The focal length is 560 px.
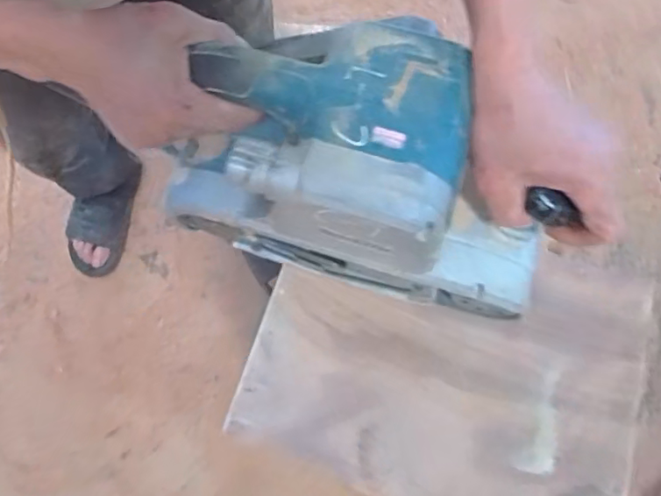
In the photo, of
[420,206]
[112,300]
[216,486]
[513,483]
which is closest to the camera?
[420,206]

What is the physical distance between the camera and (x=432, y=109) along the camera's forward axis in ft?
1.121

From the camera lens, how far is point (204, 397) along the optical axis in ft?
3.316

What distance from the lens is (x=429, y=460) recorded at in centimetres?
44.6

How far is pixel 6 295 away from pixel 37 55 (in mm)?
897

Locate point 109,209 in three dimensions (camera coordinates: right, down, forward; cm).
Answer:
(-43.7, -7.7, 108.1)

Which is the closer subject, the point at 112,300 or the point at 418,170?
the point at 418,170

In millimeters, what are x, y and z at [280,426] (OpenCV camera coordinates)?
(-40, 134, 449)

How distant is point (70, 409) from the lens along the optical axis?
1.024m

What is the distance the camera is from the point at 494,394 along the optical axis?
460 mm

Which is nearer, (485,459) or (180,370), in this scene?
(485,459)

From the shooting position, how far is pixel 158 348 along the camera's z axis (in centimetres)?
104.1

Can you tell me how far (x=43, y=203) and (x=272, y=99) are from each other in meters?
0.953

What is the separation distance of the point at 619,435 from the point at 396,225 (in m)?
0.261

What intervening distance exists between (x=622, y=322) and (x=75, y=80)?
1.493 ft

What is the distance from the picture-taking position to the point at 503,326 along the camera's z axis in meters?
0.467

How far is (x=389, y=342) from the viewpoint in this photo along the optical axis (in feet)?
1.549

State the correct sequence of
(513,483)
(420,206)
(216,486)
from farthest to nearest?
(216,486) → (513,483) → (420,206)

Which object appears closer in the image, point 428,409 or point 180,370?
point 428,409

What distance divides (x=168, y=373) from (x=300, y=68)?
807 mm

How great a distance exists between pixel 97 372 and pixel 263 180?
84.1 centimetres

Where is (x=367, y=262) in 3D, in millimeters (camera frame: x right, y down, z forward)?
(26, 9, 413)

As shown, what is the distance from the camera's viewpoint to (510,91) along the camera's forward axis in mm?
348
